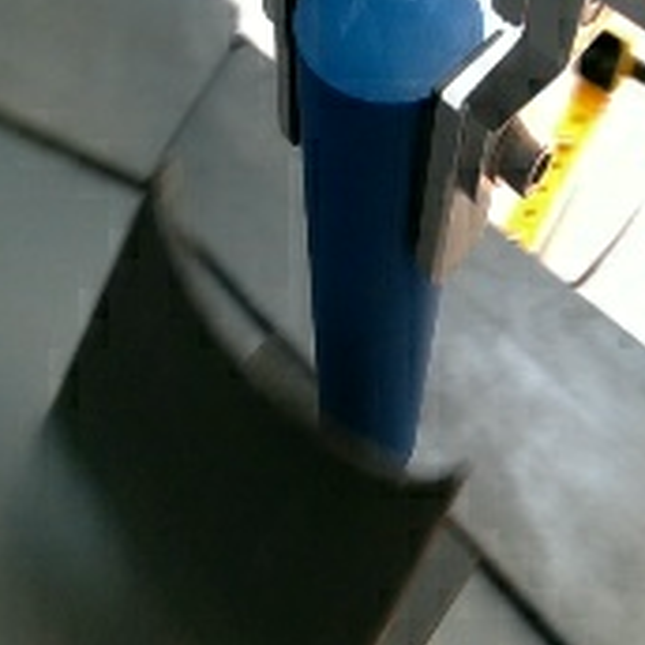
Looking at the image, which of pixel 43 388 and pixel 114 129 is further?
pixel 114 129

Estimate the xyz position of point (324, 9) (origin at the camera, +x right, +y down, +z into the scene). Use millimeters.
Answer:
(0, -51, 125)

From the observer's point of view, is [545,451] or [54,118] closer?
[545,451]

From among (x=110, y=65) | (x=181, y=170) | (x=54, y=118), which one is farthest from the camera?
(x=181, y=170)

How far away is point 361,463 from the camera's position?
145 mm

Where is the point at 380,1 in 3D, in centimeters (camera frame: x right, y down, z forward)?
(1.3, -5.3, 12.6)

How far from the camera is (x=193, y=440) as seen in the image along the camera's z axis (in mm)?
170

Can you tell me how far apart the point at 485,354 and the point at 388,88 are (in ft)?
1.076

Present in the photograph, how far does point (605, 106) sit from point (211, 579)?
19.66 inches

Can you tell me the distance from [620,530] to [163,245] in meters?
0.310

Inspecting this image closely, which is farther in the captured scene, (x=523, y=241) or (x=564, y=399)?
(x=523, y=241)

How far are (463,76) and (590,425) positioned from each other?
338 millimetres

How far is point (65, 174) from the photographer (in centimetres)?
41.7

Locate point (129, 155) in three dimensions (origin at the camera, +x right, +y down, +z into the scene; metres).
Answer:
(-0.162, -0.106, 0.494)

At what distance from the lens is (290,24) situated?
0.429 ft

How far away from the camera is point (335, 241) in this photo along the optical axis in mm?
141

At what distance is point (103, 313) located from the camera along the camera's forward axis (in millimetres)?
192

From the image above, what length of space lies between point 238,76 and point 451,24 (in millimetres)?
505

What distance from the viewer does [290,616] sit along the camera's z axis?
15.1 centimetres

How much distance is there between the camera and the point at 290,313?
436mm

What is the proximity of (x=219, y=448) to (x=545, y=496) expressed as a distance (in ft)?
0.874

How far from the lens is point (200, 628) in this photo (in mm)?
164

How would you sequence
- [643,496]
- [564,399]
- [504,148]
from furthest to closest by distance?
[564,399]
[643,496]
[504,148]
